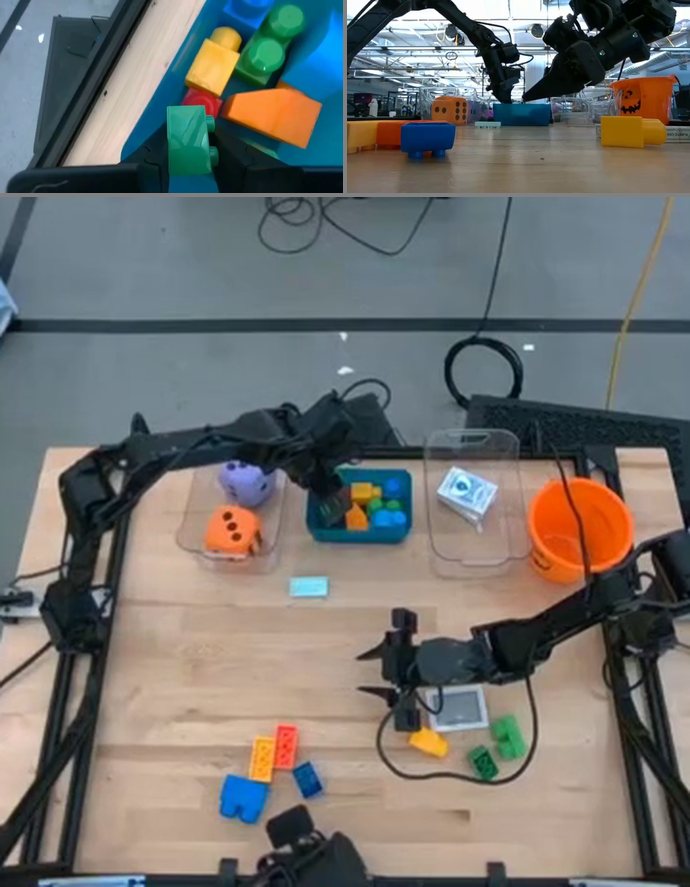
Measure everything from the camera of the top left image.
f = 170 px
The green brick at (188, 140), length end to end? A rough figure will do. Don't use digits. three centimetres
How wide does the hand have to open to take the green brick at (188, 140)? A rough figure will do. Don't use digits. two centimetres
Farther one, the red brick at (201, 101) or the green brick at (188, 140)? the red brick
If I drew a straight line from the red brick at (201, 101) to the yellow brick at (214, 66), how long would it be? A rough figure will do. Don't use digits. three centimetres
